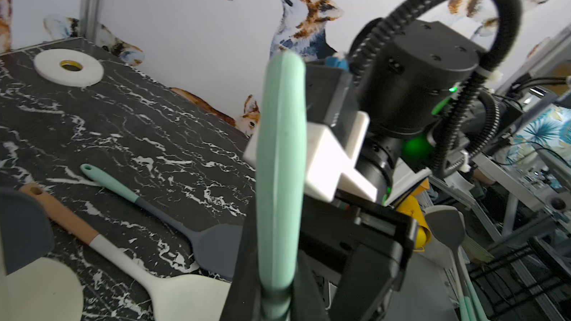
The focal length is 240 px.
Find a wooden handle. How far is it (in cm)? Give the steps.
Location: (57, 212)
Edge pixels: (24, 185), (92, 239)
Size in the image = √((92 - 24)² + (239 - 185)²) = 87 px
Real size ≈ 12.0 cm
Distance from the camera = focal length × real size / size in the image = 240 × 12.0 / 87 = 33.1 cm
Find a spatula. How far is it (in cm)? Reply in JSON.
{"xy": [187, 297], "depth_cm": 34.3}
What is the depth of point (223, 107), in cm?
75.5
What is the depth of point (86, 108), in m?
0.499
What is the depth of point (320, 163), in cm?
8.4
